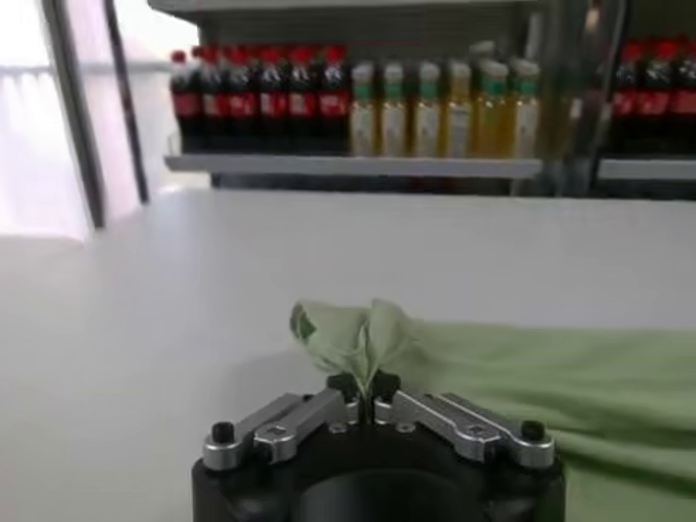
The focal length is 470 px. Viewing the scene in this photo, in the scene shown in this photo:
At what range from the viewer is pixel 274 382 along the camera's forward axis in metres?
0.271

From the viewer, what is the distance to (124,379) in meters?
0.270

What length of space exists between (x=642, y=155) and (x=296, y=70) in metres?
0.793

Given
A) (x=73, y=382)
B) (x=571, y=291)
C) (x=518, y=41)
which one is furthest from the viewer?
(x=518, y=41)

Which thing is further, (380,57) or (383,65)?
(380,57)

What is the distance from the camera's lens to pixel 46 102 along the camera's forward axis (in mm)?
1832

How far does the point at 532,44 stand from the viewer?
1.284 metres

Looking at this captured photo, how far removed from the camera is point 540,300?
0.356m

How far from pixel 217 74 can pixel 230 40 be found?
360mm

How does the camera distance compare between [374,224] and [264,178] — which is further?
[264,178]

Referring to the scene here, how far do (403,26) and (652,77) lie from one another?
623 millimetres

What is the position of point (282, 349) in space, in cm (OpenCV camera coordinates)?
(-4.2, 5.7, 30.0)

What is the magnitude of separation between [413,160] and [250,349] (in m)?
0.862

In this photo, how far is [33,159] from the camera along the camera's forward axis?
76.09 inches

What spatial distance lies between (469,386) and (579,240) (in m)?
0.264

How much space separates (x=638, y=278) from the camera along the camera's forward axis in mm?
386

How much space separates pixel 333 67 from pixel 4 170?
1.712 m

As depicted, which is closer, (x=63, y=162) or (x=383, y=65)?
(x=383, y=65)

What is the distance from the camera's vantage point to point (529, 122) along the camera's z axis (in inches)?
41.21

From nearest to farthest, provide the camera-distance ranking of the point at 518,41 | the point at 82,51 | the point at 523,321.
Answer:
the point at 523,321 → the point at 518,41 → the point at 82,51

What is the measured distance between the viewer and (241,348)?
30.1cm

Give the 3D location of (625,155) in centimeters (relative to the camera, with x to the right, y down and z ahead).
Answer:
(61.4, -23.2, 105.1)

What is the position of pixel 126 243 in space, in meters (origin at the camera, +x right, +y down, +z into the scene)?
(-0.218, -0.017, 0.453)
